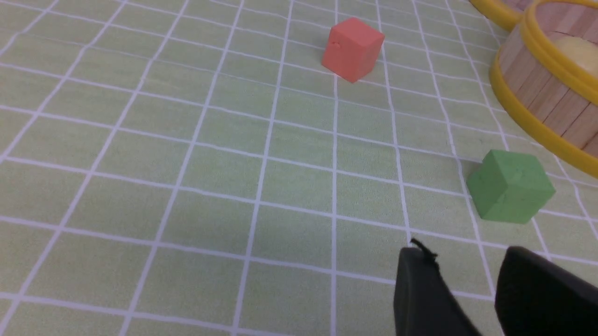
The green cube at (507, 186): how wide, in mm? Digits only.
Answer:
54
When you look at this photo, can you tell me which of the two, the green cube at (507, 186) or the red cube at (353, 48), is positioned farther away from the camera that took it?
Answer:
red cube
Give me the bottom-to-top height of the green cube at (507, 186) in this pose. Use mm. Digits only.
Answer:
34
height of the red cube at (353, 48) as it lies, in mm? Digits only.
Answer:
37
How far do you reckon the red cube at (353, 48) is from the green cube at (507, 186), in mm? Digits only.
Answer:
162
